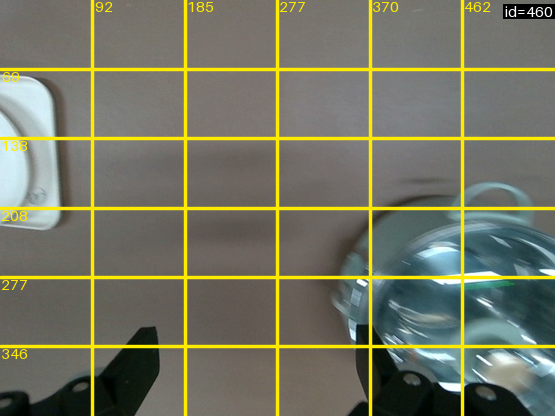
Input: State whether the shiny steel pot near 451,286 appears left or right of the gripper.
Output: right
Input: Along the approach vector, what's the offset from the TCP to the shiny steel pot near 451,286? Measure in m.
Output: approximately 0.24 meters
